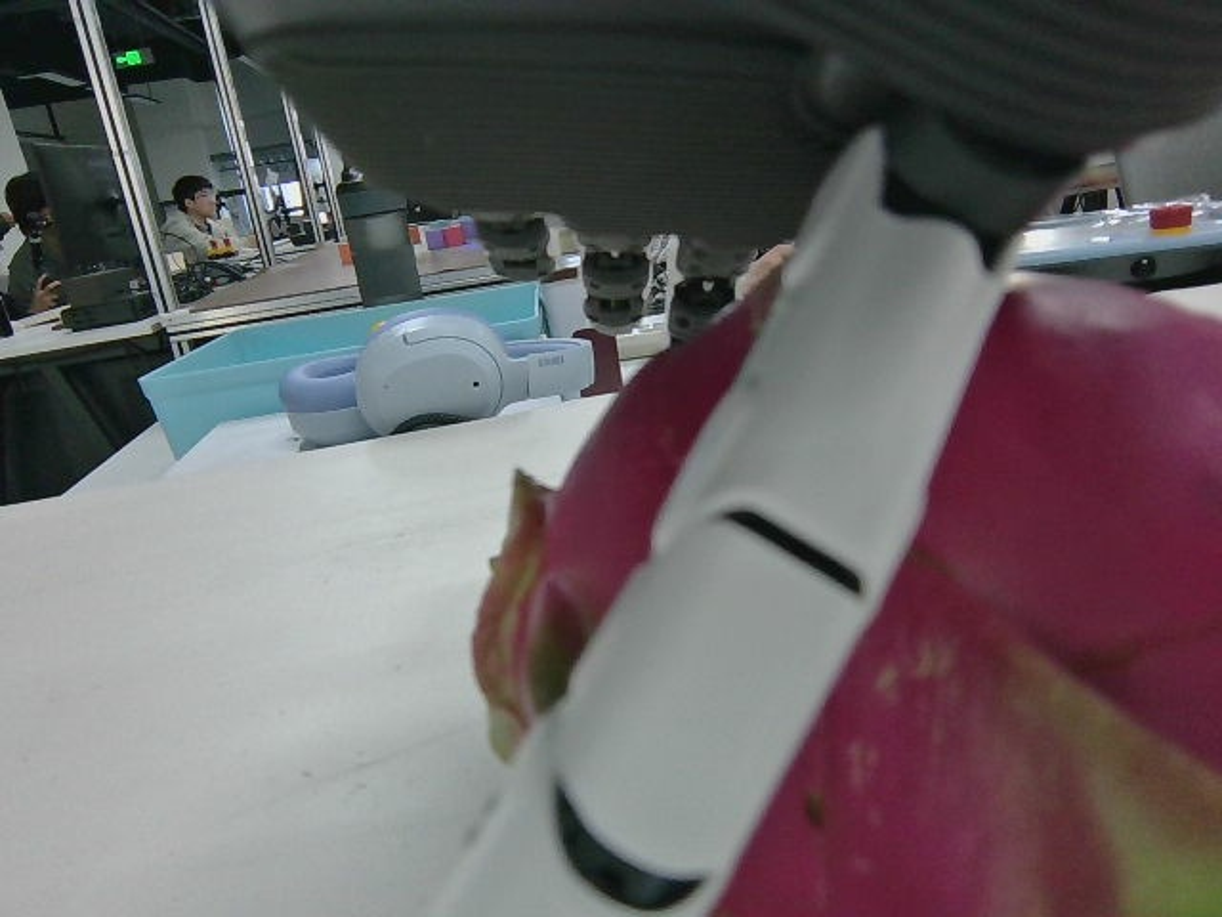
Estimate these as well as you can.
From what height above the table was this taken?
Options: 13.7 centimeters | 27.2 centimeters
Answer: 13.7 centimeters
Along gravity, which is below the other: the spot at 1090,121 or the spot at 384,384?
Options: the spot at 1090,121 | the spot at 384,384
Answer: the spot at 384,384
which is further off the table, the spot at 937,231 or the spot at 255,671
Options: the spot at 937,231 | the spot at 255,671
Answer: the spot at 937,231
